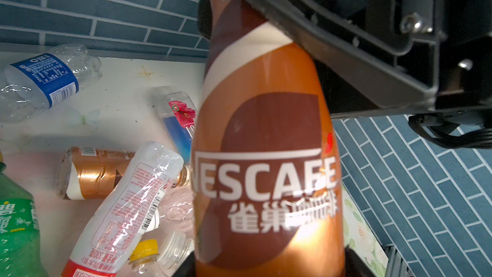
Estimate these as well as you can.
Q: To widen the gap between the white bottle located at (19, 89) and the brown bottle located at (284, 213) by moving only the brown bottle located at (284, 213), should it be shoved right or left in the image?
A: right
Q: As the wrist camera sees it, which direction, left or right, brings the gripper toward contact with the white bottle located at (19, 89)?
A: left
Q: Applying a synthetic depth-of-field filter focused right near the lens, which would lose more detail, the white bottle located at (19, 89) or the brown bottle located at (284, 213)?
A: the white bottle
Q: Comparing closeness to the camera, which of these claims is accurate: the brown bottle located at (284, 213) is nearer or the white bottle located at (19, 89) is nearer?
A: the brown bottle is nearer
Q: Reading the photo row by row from the bottom, which of the white bottle located at (19, 89) or the brown bottle located at (284, 213) would you reach first?
A: the brown bottle
